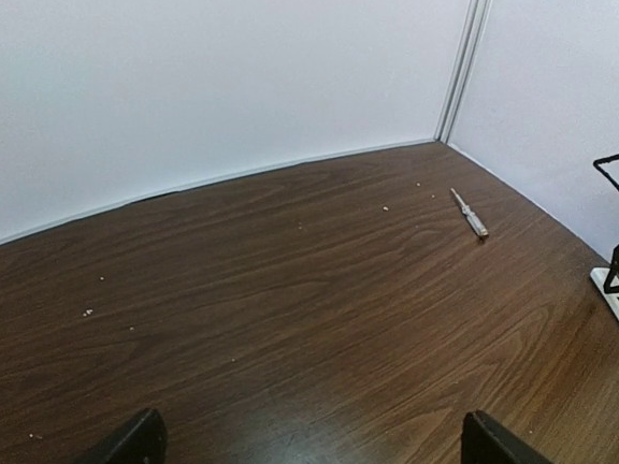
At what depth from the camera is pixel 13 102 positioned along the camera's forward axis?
1.051 ft

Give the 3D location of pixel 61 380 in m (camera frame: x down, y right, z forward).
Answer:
(0.133, -0.226, 0.256)

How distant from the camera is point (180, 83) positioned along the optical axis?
44.1 centimetres

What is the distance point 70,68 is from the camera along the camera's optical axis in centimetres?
34.5

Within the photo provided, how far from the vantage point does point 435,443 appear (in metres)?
0.258

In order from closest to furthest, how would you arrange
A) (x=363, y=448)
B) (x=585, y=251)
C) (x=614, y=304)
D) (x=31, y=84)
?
(x=363, y=448) → (x=31, y=84) → (x=614, y=304) → (x=585, y=251)

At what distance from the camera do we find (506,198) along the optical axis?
613mm

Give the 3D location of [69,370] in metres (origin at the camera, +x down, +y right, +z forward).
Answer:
(0.125, -0.223, 0.266)

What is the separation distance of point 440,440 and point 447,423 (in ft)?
0.063

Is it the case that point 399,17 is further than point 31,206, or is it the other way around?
point 399,17

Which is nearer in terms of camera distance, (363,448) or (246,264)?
(363,448)

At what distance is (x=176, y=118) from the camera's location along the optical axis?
0.467m

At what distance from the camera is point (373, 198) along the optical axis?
0.546 m

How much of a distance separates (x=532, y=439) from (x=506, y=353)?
0.102 m

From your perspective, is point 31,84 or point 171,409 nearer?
point 171,409

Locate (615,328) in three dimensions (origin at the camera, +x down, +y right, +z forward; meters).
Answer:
(0.132, 0.438, 0.376)

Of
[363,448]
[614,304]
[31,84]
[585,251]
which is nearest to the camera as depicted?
[363,448]

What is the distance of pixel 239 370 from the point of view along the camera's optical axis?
29.9 cm

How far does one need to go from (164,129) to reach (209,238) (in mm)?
176

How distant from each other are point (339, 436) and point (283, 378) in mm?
71

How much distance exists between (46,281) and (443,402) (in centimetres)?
44.3

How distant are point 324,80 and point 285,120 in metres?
0.095

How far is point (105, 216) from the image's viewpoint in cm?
44.4
